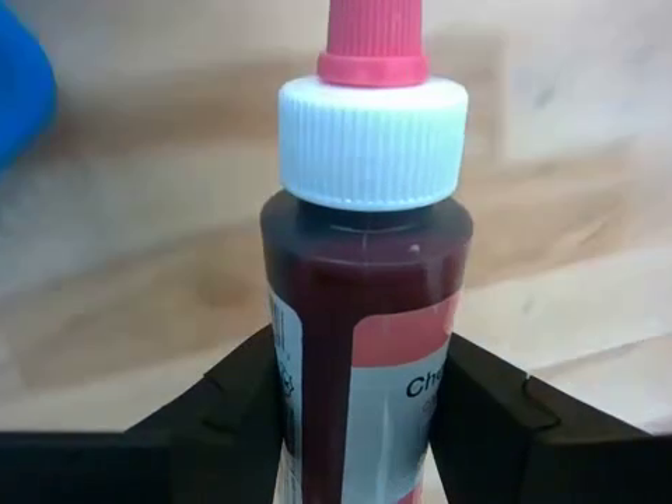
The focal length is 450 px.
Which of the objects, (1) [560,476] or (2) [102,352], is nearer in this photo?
(1) [560,476]

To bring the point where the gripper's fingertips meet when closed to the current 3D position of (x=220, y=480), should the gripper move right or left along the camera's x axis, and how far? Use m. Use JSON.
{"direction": "left", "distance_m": 0.017}

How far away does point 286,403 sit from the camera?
0.082 meters

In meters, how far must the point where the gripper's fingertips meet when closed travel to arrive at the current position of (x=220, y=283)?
0.055

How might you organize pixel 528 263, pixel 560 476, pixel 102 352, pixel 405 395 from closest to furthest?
pixel 560 476 < pixel 405 395 < pixel 102 352 < pixel 528 263

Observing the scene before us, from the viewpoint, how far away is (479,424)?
73mm

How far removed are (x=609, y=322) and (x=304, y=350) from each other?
163mm

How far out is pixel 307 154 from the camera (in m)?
0.065

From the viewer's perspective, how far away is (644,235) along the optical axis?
17.7 cm

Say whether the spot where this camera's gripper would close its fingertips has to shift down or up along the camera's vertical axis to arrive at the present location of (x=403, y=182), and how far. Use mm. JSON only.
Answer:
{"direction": "up", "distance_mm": 30}

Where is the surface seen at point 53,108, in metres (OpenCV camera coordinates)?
(-0.074, -0.037, 0.114)

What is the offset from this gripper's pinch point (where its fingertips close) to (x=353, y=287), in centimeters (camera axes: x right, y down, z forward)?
(-0.2, -1.5, -4.4)

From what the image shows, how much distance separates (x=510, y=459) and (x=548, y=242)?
12.0 centimetres

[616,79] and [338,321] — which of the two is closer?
[338,321]

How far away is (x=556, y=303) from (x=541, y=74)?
85 millimetres

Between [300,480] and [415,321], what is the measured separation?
0.042m

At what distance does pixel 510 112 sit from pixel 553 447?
0.388 ft

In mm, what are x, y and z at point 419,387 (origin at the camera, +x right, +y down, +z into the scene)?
(14, 23, 77)

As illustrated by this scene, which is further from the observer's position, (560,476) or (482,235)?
(482,235)

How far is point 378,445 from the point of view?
79mm

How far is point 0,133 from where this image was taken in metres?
0.108

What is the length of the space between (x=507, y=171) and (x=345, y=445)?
0.112 meters

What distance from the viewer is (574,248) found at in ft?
0.562

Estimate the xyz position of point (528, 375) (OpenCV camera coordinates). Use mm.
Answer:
(32, 21, 76)

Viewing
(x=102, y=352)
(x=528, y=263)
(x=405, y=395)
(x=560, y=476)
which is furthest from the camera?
(x=528, y=263)

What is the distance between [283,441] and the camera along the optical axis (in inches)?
3.46

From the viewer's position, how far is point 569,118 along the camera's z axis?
153 mm
